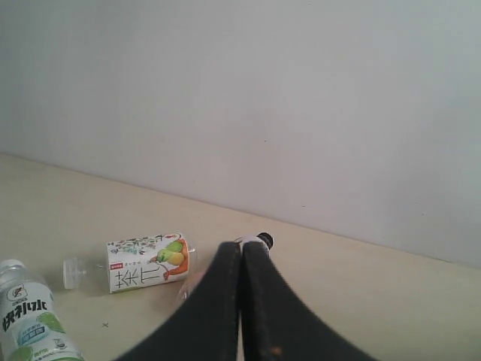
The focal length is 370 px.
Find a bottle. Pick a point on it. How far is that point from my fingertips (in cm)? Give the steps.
Where the fingertips would meet: pixel (243, 270), depth: about 12.0 cm
Bottle: pixel (132, 263), depth: about 51.3 cm
Ahead = object depth - fingertip depth = 51.3 - 12.0 = 39.3 cm
Right of the fingertips: about -14.8 cm
Down from the fingertips: about 10.1 cm
Straight-line distance = sqrt(ahead^2 + right^2 + down^2) = sqrt(39.3^2 + (-14.8)^2 + 10.1^2) = 43.2 cm
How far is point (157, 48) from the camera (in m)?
0.73
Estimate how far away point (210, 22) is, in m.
0.68
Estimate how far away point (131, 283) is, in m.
0.52
